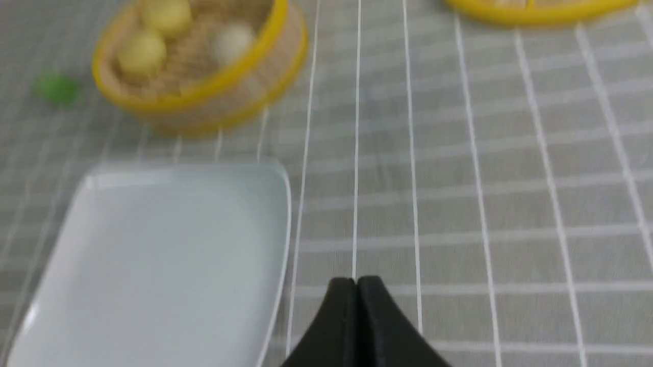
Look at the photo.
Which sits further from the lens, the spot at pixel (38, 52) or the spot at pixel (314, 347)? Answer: The spot at pixel (38, 52) is further away.
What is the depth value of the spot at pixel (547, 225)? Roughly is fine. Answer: The spot at pixel (547, 225) sits about 293 mm away.
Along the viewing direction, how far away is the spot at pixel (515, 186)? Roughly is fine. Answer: About 312 mm.
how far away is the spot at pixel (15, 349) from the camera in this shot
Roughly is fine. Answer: Maybe 371 mm.
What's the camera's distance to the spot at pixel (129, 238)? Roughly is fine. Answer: Roughly 407 mm.
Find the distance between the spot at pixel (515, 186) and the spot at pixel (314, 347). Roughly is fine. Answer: Roughly 264 mm.
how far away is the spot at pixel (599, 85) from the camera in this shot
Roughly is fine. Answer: 327 mm from the camera.
